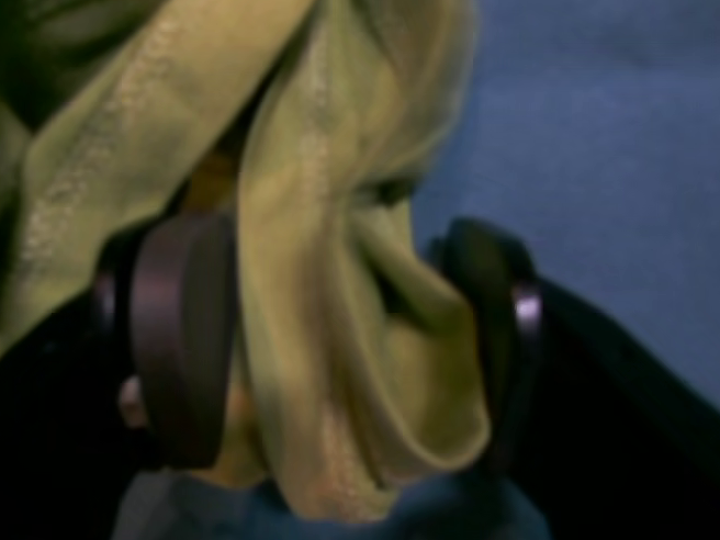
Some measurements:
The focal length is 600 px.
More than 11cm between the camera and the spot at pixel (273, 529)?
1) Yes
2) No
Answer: 1)
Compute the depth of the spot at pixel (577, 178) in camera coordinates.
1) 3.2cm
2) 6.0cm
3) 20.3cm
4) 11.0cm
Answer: 4)
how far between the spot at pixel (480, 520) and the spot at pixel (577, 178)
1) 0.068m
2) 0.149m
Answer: 1)
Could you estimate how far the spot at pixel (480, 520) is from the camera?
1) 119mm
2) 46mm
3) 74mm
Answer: 1)
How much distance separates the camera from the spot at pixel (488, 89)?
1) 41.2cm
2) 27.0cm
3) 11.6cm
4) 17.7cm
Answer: 3)
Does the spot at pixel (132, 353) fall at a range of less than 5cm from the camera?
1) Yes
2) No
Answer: 2)
